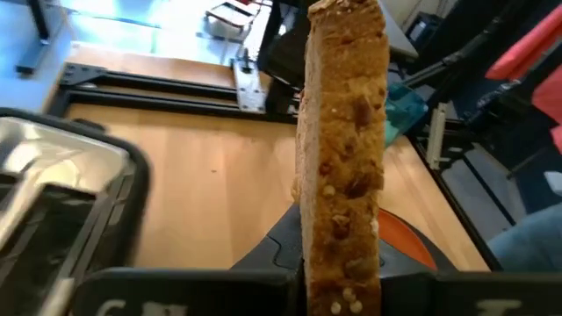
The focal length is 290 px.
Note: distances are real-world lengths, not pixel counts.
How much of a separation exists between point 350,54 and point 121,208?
207mm

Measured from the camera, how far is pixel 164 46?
2.03 meters

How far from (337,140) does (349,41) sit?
22 millimetres

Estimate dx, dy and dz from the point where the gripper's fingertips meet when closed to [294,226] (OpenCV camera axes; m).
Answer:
(-0.007, 0.000, -0.029)

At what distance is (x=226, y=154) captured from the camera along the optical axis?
1.625ft

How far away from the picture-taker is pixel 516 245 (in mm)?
582

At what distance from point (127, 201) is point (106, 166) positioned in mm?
33

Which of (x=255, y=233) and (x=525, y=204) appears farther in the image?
(x=525, y=204)

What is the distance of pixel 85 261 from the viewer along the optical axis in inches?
6.90

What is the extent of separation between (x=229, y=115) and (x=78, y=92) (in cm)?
24.8

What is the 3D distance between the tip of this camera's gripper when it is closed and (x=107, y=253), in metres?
0.15

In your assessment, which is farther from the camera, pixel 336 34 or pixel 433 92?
pixel 433 92

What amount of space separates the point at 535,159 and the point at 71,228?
290.9 centimetres

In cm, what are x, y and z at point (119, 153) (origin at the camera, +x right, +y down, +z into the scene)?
(-13.3, -0.6, 22.9)

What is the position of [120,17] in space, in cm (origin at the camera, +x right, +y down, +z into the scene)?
(-121.3, -106.4, 209.1)

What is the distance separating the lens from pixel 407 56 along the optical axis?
93.6 centimetres

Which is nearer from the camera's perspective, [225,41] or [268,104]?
[268,104]

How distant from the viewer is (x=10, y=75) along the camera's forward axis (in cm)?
143.7

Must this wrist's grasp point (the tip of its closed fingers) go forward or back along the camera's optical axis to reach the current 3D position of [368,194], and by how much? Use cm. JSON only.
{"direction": "back", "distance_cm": 5.3}

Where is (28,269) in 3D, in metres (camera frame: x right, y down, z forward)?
(-0.151, 0.065, 0.166)

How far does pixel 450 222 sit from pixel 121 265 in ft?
1.95

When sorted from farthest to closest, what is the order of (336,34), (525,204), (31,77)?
1. (525,204)
2. (31,77)
3. (336,34)

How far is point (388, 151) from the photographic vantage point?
66.1 centimetres

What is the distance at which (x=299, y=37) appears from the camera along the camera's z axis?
0.47 metres

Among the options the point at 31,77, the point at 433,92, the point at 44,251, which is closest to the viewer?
the point at 44,251

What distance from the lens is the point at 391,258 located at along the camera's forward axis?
6.3 cm

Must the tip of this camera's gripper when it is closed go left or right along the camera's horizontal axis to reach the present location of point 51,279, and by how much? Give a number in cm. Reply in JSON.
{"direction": "left", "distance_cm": 14.6}
